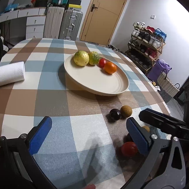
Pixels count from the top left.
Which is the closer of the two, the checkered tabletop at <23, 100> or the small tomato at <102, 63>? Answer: the checkered tabletop
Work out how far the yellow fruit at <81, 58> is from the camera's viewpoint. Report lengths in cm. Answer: 28.0 cm
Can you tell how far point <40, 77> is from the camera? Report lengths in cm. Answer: 21.6 cm
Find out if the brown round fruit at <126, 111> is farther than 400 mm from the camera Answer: no
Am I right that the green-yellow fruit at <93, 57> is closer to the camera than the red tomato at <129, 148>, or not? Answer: no
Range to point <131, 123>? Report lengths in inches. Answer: 4.1 in
